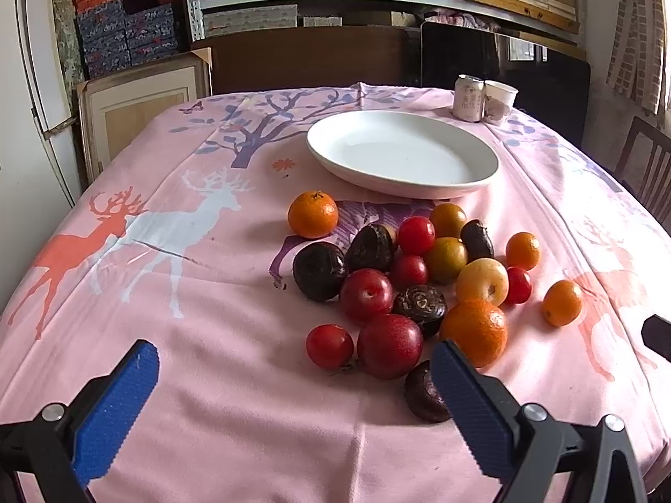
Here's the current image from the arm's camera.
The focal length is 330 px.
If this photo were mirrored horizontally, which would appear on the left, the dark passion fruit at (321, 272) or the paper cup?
the paper cup

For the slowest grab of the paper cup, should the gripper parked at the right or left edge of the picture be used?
left

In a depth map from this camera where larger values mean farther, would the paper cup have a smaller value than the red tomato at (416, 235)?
no

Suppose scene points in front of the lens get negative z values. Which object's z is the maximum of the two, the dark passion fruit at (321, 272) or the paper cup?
the dark passion fruit

